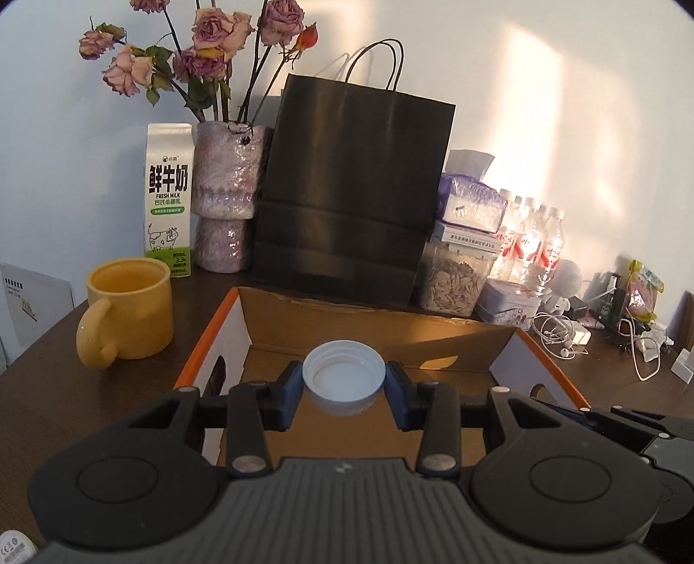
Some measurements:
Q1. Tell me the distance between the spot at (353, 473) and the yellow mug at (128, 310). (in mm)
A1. The distance is about 282 millimeters.

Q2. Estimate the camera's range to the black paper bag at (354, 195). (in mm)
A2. The camera is 460 millimeters from the black paper bag at (354, 195).

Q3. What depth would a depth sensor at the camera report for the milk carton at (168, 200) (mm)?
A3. I'd say 401 millimeters.

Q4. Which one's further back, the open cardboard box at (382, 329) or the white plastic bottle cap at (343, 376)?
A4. That would be the open cardboard box.

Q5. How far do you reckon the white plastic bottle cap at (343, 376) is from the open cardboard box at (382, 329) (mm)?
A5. approx 214 millimeters

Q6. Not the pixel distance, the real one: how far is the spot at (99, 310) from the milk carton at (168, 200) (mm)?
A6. ~231 millimeters

